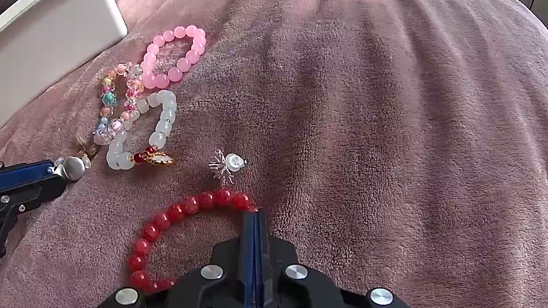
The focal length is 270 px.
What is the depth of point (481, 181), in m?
0.112
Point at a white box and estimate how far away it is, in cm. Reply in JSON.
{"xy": [67, 19], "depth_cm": 20.5}
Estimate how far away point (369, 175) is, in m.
0.130
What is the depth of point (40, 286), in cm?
11.5
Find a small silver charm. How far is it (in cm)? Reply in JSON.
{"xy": [224, 167], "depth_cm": 14.8}
